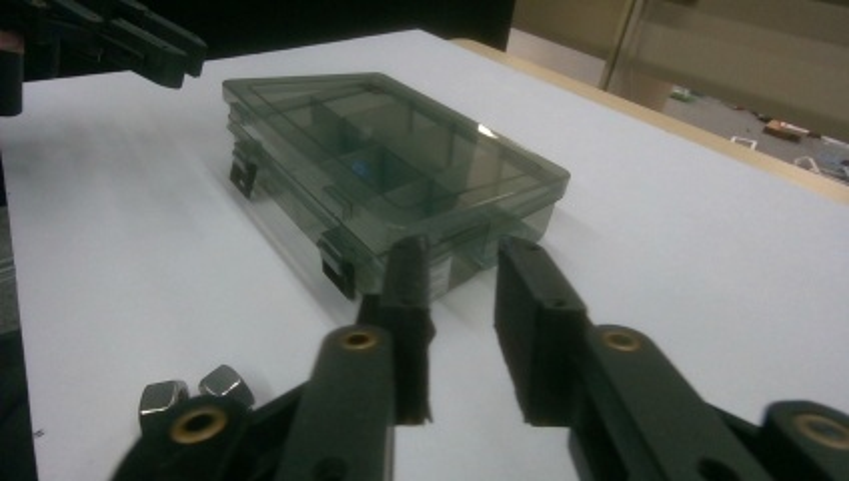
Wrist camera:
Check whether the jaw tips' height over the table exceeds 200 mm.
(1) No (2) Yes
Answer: (1)
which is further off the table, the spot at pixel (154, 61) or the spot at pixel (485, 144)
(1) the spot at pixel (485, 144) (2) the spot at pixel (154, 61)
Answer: (2)
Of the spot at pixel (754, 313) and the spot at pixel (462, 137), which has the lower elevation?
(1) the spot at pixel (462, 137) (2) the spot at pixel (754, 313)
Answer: (2)
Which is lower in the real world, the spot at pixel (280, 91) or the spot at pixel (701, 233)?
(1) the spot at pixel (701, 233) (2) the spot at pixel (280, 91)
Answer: (1)
